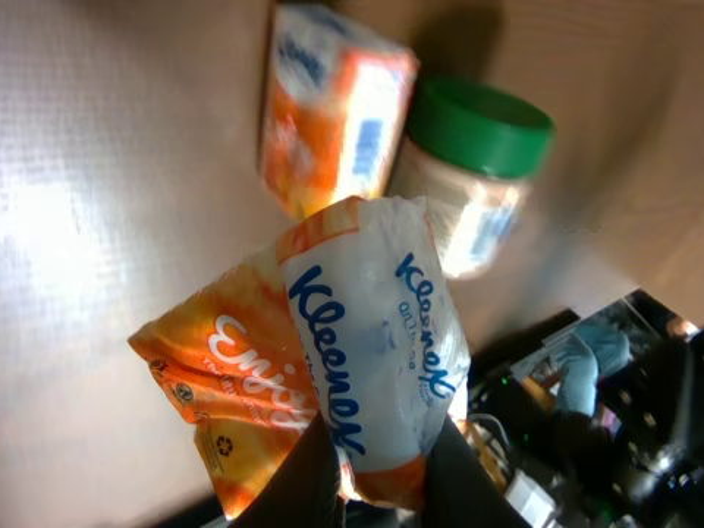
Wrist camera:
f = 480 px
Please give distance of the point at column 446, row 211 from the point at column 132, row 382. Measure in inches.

7.1

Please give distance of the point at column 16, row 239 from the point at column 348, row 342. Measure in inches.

6.1

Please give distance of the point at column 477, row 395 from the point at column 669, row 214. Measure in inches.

16.4

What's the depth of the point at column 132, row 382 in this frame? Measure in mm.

249

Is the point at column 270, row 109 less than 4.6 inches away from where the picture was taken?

no

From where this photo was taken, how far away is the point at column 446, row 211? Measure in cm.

22.1

